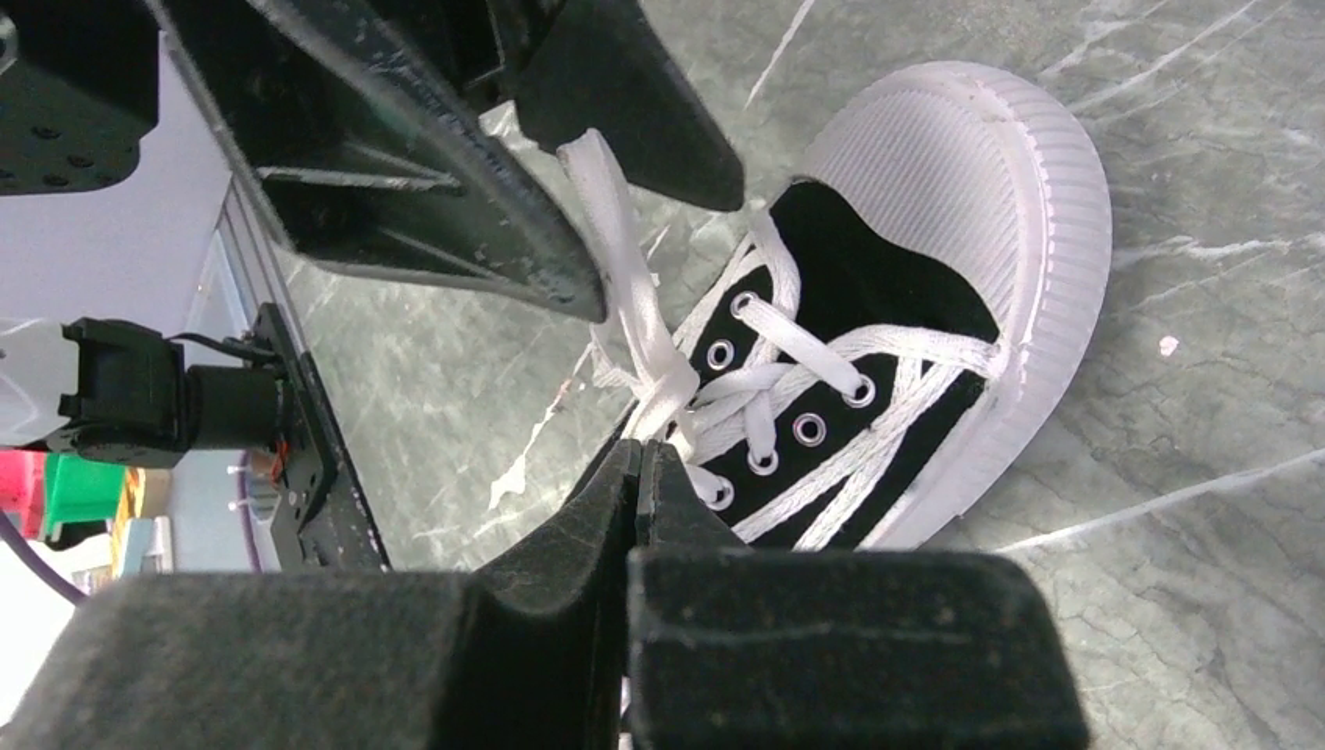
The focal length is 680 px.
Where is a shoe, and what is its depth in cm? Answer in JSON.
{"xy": [849, 391], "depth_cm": 16.8}
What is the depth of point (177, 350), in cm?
46.4
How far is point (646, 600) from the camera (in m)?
0.032
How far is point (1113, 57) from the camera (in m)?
0.177
